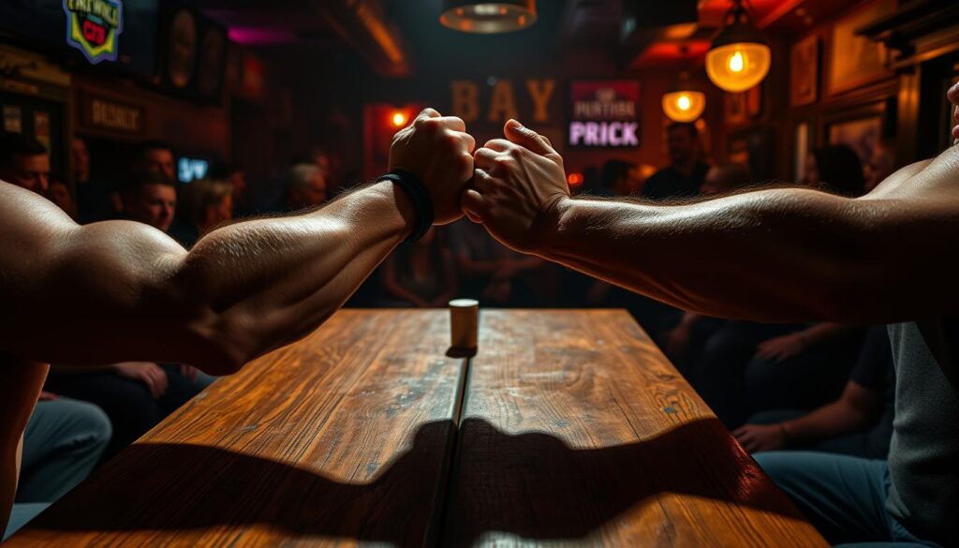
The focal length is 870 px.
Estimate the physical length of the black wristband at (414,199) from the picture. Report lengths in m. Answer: 0.070 meters
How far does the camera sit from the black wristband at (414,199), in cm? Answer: 88.8 centimeters
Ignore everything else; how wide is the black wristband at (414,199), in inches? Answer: 0.8 inches
